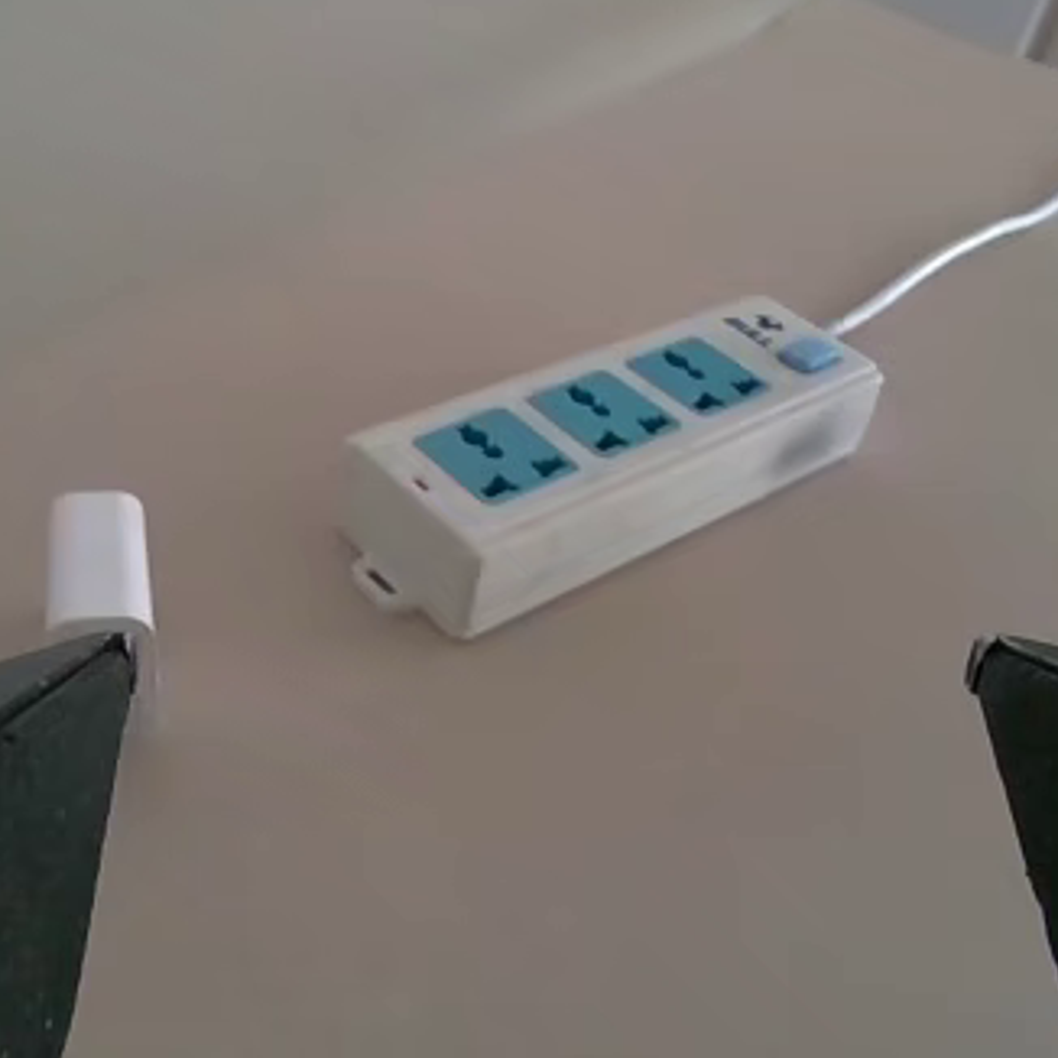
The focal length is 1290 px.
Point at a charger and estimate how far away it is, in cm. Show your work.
Position in the image: (98, 559)
Opposite edges: (47, 597), (154, 597)
Size in pixels = 154 - 47 = 107 px
Physical size ≈ 2.4 cm
Depth = focal length × physical size / size in pixels = 1290 × 2.4 / 107 = 28.9 cm
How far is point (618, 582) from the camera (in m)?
0.369
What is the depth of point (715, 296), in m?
0.502
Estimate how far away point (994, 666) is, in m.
0.101
